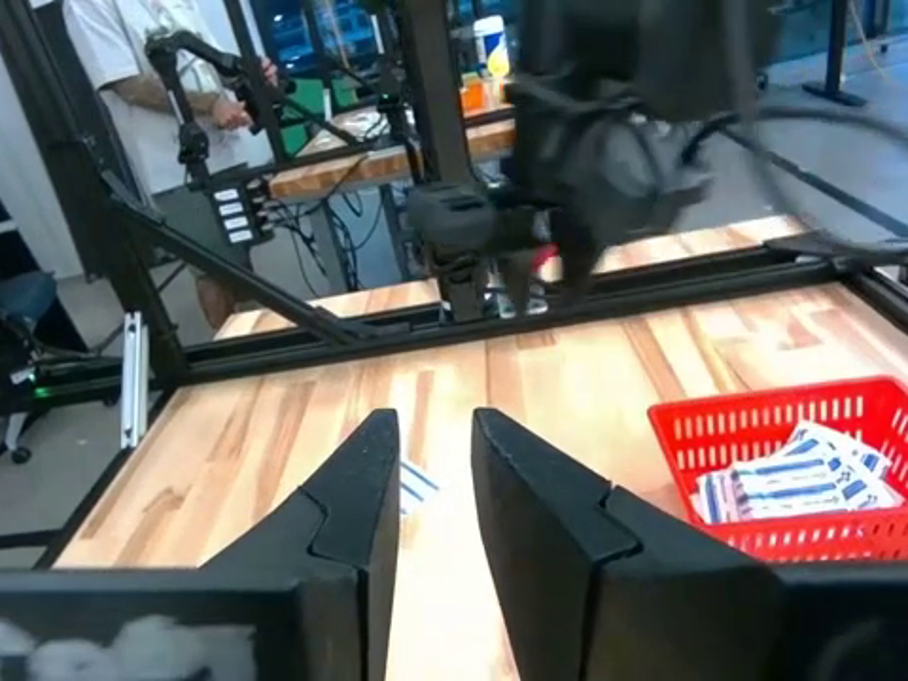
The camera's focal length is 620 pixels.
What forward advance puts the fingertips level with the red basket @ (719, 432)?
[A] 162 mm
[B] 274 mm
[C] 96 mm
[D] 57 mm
[B]
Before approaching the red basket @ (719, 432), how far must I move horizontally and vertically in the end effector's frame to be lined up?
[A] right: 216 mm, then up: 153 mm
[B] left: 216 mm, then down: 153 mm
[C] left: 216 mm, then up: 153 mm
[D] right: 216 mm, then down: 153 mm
[D]
